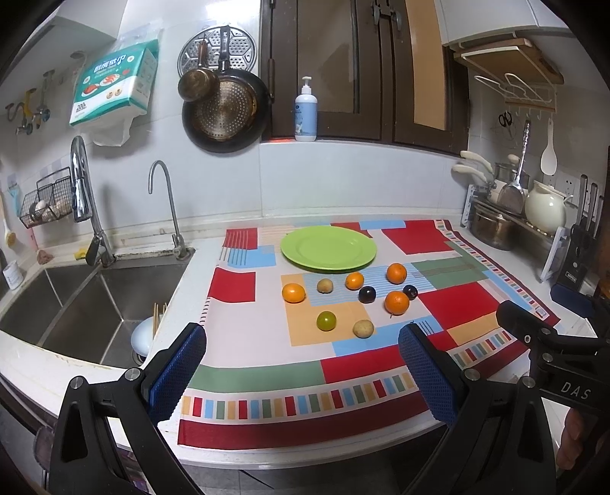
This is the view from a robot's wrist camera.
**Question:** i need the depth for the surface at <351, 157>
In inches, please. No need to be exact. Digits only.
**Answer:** 23

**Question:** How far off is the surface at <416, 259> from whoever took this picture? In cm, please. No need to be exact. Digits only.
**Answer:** 52

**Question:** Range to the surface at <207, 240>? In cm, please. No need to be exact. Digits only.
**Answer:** 61

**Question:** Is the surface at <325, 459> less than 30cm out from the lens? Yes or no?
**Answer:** Yes

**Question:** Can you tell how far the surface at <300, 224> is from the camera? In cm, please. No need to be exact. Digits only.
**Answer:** 65

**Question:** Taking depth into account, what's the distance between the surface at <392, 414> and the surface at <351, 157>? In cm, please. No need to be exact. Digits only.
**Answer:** 60

